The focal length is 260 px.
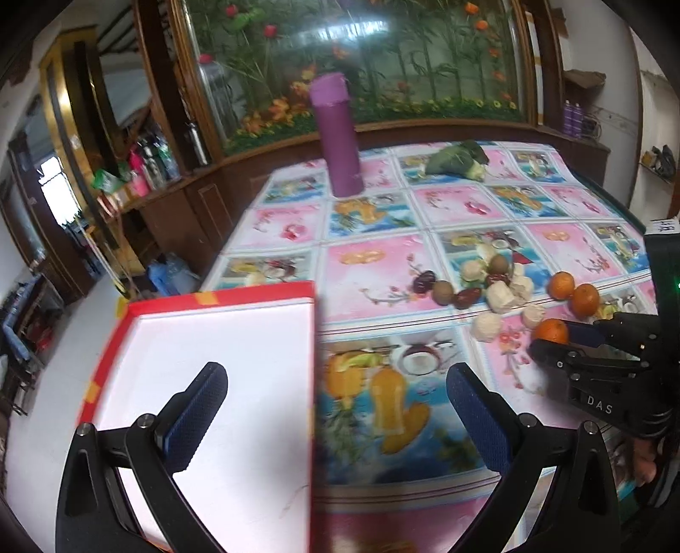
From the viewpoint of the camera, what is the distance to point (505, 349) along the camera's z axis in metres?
0.186

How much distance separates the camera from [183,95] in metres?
1.059

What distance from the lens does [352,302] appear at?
266mm

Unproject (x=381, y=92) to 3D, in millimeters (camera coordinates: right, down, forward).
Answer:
(223, -985, 1041)

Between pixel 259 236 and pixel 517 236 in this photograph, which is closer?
pixel 517 236

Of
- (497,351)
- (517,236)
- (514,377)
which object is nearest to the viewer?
(514,377)

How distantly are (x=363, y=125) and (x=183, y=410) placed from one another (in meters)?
1.348

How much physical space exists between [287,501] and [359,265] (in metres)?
0.251

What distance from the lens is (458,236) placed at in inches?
12.14

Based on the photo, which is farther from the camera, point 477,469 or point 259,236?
point 259,236

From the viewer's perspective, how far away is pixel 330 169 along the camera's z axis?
427 millimetres

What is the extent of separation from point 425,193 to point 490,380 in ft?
1.114

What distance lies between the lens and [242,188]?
1.334 meters

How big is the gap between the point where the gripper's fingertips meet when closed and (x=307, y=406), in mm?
82

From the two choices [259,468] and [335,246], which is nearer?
[259,468]

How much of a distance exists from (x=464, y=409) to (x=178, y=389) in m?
0.236

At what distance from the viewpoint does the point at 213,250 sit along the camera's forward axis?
145.6cm

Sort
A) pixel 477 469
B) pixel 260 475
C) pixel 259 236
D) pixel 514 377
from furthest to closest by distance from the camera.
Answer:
pixel 259 236 → pixel 514 377 → pixel 260 475 → pixel 477 469

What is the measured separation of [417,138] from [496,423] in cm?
134.4

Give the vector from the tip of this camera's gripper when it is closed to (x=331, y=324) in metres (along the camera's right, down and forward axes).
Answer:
(-0.005, 0.000, 0.118)

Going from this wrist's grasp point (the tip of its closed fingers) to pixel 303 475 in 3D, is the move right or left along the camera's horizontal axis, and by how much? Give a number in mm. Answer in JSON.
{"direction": "left", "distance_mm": 23}

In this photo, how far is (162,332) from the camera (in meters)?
0.261

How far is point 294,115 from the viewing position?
111.1 centimetres

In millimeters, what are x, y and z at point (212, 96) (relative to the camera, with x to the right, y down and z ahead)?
(-676, -1036, 1017)

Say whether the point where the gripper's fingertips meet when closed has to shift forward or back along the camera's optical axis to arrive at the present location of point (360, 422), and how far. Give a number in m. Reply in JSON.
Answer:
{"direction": "forward", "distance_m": 0.044}

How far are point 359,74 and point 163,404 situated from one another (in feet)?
4.696

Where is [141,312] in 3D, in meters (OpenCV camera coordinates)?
(-0.260, 0.032, 0.276)
